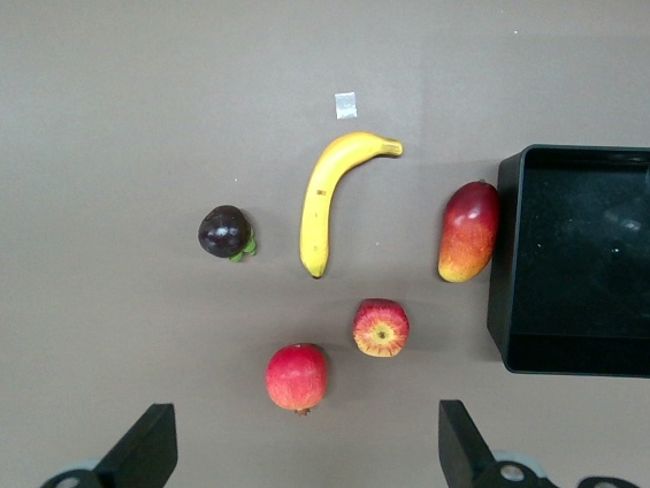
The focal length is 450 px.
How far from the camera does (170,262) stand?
1.907 feet

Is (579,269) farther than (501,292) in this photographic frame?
Yes

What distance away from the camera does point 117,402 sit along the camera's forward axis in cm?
61.7

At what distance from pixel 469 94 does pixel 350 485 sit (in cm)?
53.6

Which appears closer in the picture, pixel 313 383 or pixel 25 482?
pixel 313 383

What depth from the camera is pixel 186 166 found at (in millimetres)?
561

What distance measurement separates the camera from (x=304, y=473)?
2.016 ft

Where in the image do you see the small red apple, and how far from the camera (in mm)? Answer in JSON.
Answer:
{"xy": [381, 327], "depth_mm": 513}

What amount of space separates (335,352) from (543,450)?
1.018 feet

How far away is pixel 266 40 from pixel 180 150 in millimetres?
169

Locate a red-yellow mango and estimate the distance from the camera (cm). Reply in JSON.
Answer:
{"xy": [468, 231], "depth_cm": 49.3}

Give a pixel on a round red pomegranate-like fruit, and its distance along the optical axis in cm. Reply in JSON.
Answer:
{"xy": [297, 376], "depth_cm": 52.3}

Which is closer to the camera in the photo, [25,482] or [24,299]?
[24,299]

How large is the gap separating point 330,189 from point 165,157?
0.707ft

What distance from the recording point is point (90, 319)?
601 millimetres

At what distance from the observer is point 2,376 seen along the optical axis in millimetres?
623

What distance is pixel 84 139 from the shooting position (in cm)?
56.5

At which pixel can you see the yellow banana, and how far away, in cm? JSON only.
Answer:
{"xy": [325, 199], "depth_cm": 51.8}

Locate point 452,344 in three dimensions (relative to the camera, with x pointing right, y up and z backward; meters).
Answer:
(0.165, -0.130, -0.572)

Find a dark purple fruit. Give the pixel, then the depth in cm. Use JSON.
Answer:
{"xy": [224, 231], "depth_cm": 51.2}

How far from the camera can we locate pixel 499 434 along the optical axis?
1.921ft

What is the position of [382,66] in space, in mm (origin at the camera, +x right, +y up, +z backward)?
(68, 211, -526)
